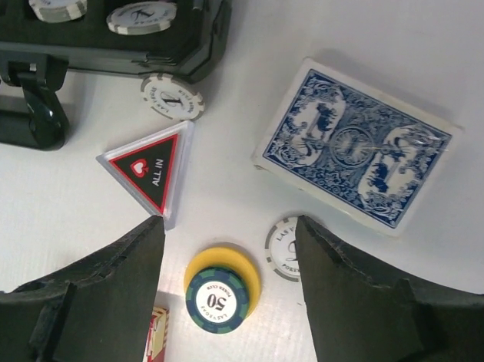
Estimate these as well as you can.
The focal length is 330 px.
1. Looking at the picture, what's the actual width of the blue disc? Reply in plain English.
Somewhere near 4.0 cm.
